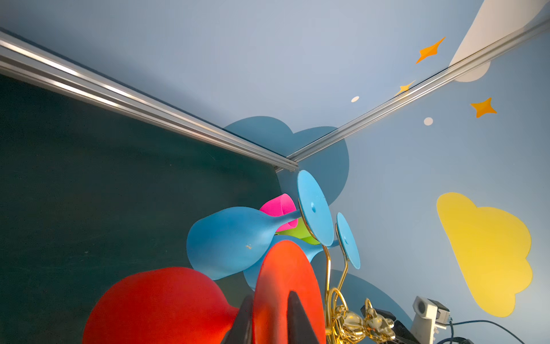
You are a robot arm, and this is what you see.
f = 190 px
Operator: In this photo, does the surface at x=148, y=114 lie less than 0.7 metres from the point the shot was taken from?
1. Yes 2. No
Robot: 1.
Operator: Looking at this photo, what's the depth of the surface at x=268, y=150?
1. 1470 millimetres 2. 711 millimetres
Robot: 2.
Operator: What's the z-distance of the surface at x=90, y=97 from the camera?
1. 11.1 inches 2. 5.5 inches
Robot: 1.
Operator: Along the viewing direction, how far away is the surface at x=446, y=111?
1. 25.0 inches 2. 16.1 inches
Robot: 1.
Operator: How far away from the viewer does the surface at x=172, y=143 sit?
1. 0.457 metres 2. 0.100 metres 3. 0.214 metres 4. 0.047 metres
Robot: 1.
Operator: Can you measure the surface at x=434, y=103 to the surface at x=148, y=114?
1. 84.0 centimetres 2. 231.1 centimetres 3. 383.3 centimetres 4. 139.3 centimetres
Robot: 1.
